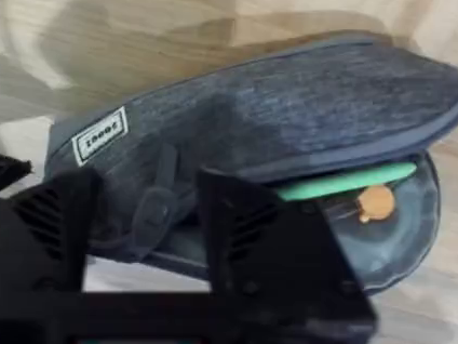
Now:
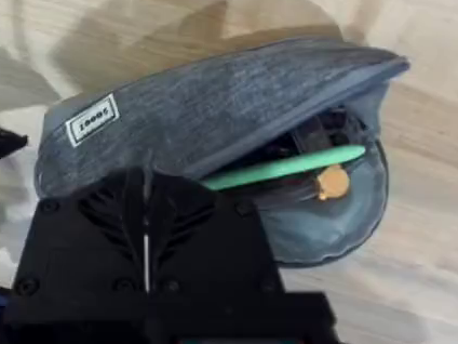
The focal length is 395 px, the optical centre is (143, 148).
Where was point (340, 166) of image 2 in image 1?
[385, 183]
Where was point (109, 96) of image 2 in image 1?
[120, 110]
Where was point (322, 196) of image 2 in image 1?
[363, 218]
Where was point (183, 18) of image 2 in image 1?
[203, 17]
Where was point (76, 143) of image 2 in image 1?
[82, 161]
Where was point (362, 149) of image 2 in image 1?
[413, 167]
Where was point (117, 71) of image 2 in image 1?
[129, 78]
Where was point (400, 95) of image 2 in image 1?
hidden
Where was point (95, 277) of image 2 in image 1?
on the gripper
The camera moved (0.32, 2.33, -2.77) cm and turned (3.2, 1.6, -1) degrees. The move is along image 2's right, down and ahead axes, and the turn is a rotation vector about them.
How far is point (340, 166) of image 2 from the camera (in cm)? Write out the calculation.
Match in image 1: (385, 183)
Lens distortion: small
Corrected for the turn = (385, 183) rotated by (-3.2, -1.6, 1) degrees = (371, 209)
Shift in y = 209 − 166 = 43 px
Pixels from centre = 209 − 148 = 61 px
Depth = (focal length × move down − pixels from centre × move ahead) / shift = (395 × 2.33 − 61 × (-2.77)) / 43 = (920.35 − (-168.97)) / 43 = 1089.32 / 43 = 25.3 cm
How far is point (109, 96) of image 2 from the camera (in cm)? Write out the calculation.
Match in image 1: (120, 110)
Lens distortion: small
Corrected for the turn = (120, 110) rotated by (-3.2, -1.6, 1) degrees = (109, 132)
Shift in y = 132 − 96 = 36 px
Pixels from centre = 132 − 148 = -16 px
Depth = (focal length × move down − pixels from centre × move ahead) / shift = (395 × 2.33 − (-16) × (-2.77)) / 36 = (920.35 − 44.32) / 36 = 876.03 / 36 = 24.3 cm
